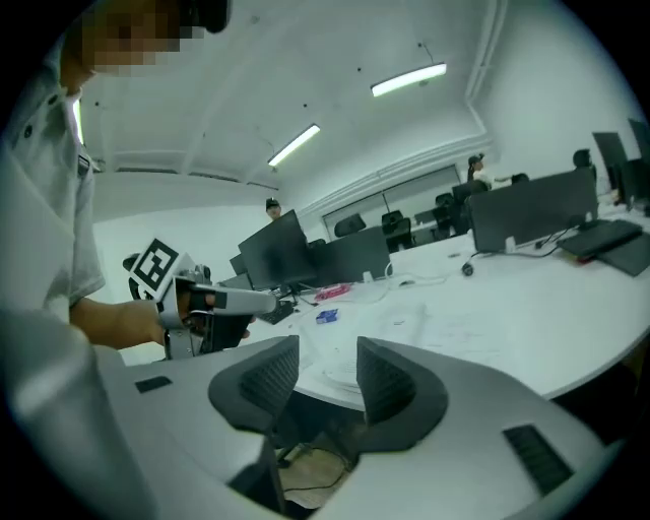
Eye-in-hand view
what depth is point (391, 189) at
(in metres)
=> 3.39 m.
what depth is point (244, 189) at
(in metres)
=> 3.44 m.
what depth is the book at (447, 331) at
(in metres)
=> 0.24 m.
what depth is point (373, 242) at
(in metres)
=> 0.69 m.
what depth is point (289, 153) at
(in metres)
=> 3.23 m.
